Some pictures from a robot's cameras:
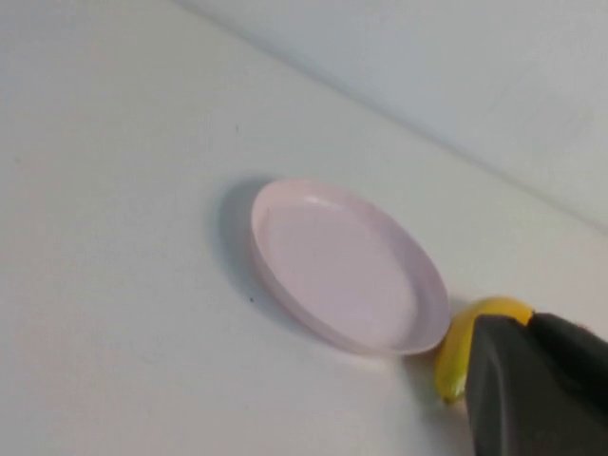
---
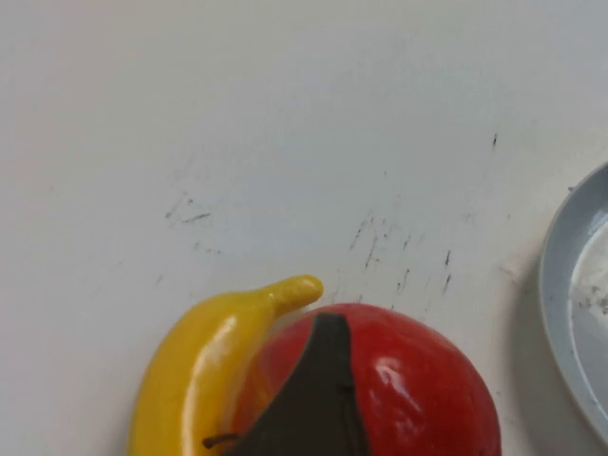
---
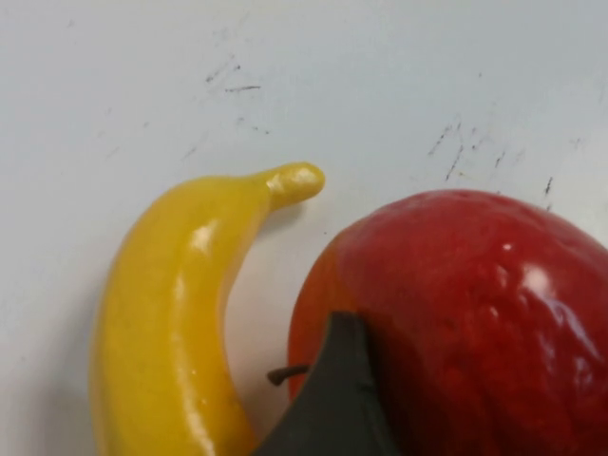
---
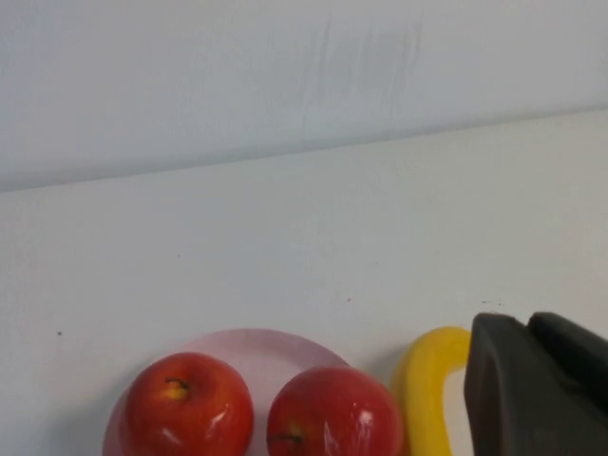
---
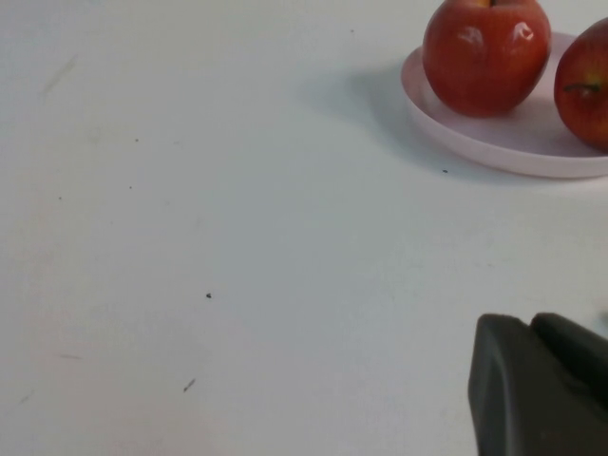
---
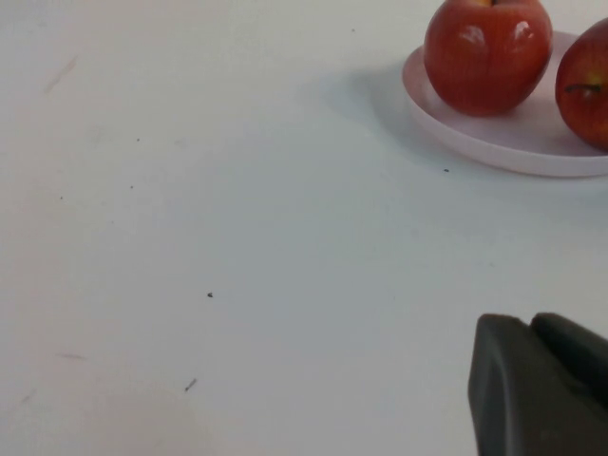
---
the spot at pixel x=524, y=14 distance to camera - 34.5 cm.
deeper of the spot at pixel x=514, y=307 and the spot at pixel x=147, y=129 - The spot at pixel x=147, y=129.
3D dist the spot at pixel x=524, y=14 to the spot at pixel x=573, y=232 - 13.7 cm.
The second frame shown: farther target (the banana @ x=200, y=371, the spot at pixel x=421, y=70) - The spot at pixel x=421, y=70.
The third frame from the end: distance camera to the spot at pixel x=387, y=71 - 69.0 cm.
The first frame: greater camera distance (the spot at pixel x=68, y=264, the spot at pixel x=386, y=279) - The spot at pixel x=386, y=279.
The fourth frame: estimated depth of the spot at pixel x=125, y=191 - 62.5 cm.
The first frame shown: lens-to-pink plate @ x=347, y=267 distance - 46.4 cm.
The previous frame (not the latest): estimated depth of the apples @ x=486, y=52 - 34.8 cm.
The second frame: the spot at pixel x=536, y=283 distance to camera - 23.4 cm.
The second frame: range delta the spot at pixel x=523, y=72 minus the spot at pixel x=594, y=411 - 10.4 cm.
